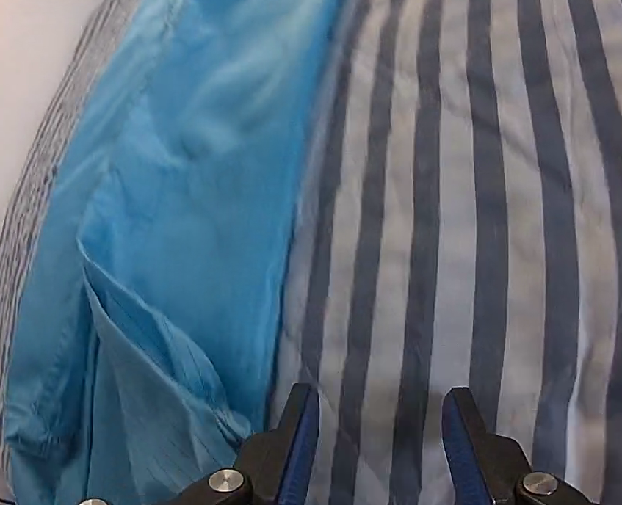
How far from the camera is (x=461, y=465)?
0.085 metres

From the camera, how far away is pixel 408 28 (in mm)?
185

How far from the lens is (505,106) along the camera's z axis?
139mm

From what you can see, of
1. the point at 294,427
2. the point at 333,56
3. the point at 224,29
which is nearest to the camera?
the point at 294,427

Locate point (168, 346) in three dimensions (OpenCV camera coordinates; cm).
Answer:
(-5.6, 3.5, 16.7)

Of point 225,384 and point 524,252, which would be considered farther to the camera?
point 225,384

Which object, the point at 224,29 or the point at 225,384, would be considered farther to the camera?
the point at 224,29

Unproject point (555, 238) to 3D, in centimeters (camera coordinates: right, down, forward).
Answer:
(6.7, -0.5, 11.2)

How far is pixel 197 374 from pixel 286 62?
0.479 ft

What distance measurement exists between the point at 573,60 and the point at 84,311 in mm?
278

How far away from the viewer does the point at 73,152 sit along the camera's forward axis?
35.6 cm

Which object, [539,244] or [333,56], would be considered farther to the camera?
[333,56]

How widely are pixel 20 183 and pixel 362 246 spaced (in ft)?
1.837

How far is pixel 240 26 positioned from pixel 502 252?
0.208 metres

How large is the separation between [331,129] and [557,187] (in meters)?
0.103

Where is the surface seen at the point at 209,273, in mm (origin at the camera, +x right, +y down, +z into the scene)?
(-43, 8, 187)

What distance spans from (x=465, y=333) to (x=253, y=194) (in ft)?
0.348

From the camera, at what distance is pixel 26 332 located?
0.966ft

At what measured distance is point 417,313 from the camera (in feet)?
0.447

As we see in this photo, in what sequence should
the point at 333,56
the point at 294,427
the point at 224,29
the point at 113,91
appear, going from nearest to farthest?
the point at 294,427 → the point at 333,56 → the point at 224,29 → the point at 113,91

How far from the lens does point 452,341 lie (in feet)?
0.413

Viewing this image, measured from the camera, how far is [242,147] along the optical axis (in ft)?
0.662

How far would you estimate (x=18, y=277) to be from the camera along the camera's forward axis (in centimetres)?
39.7
